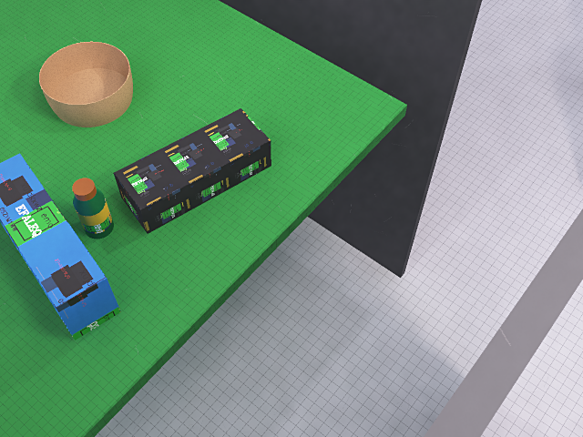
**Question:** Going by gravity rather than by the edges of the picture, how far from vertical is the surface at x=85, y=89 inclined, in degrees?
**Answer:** 90

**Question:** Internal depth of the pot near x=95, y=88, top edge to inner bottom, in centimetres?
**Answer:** 5.5

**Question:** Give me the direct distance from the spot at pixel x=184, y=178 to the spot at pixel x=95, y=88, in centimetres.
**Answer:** 30.3

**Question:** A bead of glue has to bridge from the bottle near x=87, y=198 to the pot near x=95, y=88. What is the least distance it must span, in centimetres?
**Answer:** 17.3

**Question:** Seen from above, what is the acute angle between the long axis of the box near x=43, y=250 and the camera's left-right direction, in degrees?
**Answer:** 53

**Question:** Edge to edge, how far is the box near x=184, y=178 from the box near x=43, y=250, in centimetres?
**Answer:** 9.4

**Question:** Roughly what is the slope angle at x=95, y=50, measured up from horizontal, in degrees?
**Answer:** 88

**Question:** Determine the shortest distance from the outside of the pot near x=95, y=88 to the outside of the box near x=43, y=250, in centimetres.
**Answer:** 13.4

